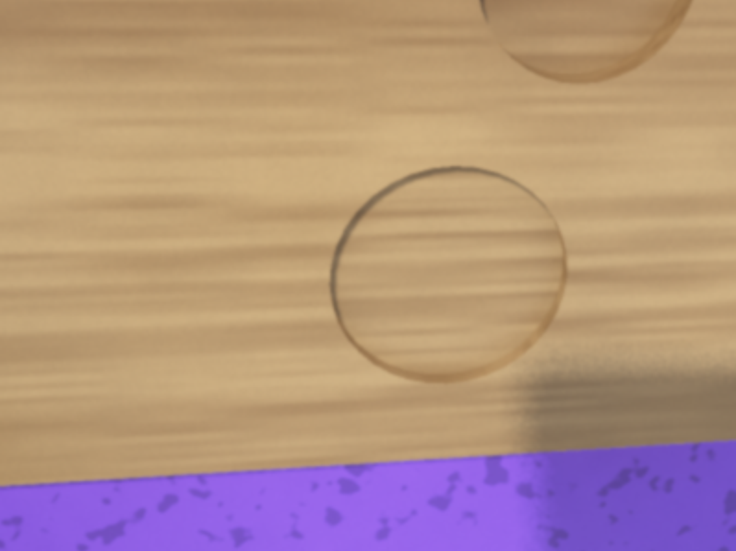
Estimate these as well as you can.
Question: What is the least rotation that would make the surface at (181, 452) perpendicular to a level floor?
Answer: around 90 deg

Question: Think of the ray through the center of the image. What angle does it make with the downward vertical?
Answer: around 25 deg

